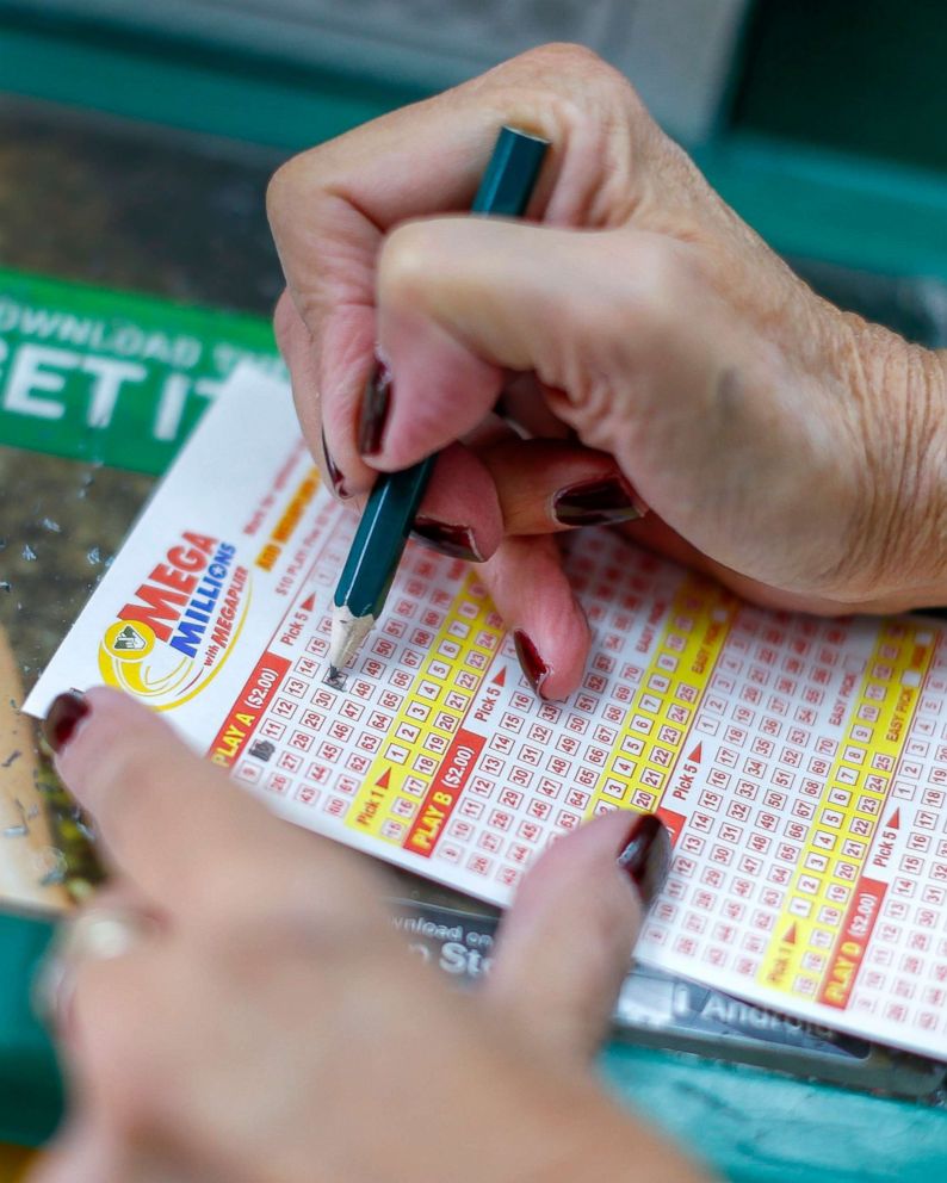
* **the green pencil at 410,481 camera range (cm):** 27
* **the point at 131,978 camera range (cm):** 21
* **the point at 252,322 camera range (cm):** 34
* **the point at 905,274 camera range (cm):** 36
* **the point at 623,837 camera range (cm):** 26
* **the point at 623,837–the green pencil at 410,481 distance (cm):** 6
